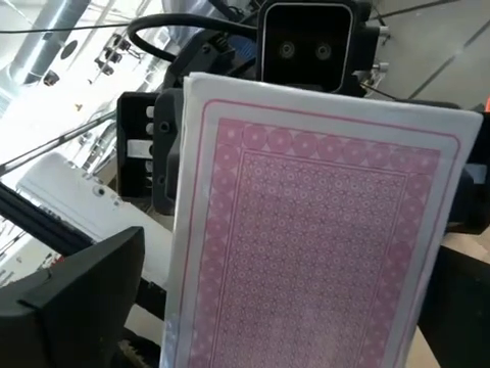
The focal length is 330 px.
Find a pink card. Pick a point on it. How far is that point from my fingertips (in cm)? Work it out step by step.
Where the fingertips would meet: at (269, 242), depth: about 10.9 cm
Pink card: at (308, 221), depth: about 8.3 cm
Forward = object depth - fingertip depth = 8.3 - 10.9 = -2.6 cm
Right of the fingertips: about 0.7 cm
Down from the fingertips: about -0.9 cm
Straight-line distance = sqrt(forward^2 + right^2 + down^2) = sqrt((-2.6)^2 + 0.7^2 + (-0.9)^2) = 2.8 cm
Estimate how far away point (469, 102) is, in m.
1.976
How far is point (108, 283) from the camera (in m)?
0.082
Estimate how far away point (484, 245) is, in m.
0.470
